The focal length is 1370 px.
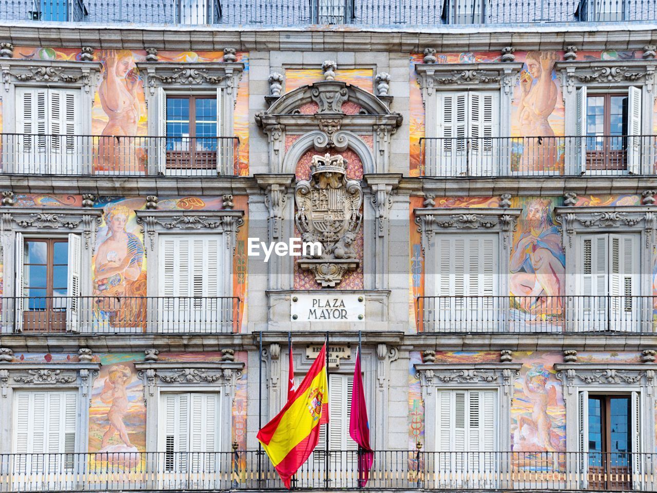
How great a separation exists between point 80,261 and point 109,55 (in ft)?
15.8

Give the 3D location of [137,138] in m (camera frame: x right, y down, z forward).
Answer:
(-4.36, -2.46, 31.16)

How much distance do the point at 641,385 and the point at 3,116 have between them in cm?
1554

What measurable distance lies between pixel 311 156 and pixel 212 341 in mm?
4753

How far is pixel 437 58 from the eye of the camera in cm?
3134

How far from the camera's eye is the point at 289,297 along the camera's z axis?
3036 centimetres

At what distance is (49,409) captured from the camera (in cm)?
3028

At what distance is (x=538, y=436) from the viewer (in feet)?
99.0

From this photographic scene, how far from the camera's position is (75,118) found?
3128cm

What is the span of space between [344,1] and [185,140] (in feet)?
16.4

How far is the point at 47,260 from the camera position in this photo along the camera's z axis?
30.8 metres

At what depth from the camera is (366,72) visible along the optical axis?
103ft

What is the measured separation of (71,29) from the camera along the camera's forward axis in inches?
1221

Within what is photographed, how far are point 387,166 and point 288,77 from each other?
122 inches

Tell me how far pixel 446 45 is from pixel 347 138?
3141 millimetres

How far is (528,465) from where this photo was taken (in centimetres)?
2992

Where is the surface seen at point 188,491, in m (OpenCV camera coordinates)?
(-2.99, 5.23, 29.25)

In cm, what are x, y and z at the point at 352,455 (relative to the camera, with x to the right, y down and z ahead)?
(52, 457, 2989)
